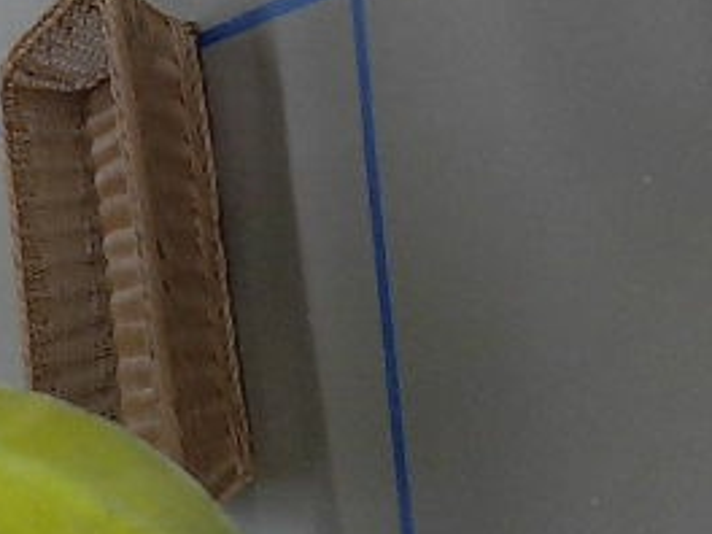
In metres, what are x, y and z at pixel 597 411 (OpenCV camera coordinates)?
(0.088, 0.053, 0.486)

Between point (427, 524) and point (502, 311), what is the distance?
118mm

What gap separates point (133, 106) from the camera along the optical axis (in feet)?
2.213

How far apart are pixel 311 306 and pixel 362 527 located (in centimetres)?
11.2

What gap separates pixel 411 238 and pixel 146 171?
0.177 meters

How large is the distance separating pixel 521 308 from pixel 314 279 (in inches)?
6.32

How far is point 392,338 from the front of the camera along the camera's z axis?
594mm

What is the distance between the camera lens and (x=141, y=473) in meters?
0.121

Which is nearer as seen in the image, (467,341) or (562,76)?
(562,76)

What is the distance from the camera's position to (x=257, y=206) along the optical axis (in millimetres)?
693

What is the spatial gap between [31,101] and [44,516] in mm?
813

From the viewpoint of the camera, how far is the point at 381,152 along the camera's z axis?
1.929 ft

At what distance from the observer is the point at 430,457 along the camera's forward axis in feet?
1.895

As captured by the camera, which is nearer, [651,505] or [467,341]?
[651,505]

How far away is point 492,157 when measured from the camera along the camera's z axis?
521 millimetres

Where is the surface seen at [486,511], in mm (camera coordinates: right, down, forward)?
(53, 102, 548)

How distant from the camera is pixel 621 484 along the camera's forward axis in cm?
48.0

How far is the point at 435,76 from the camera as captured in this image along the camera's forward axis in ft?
1.794

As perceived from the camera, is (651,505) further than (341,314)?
No

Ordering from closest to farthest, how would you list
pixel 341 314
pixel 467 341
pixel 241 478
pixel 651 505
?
pixel 651 505
pixel 467 341
pixel 341 314
pixel 241 478

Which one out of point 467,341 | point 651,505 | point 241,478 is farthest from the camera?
point 241,478

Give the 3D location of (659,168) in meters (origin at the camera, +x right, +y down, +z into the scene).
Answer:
(0.103, -0.035, 0.448)

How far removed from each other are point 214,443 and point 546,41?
31.3 centimetres
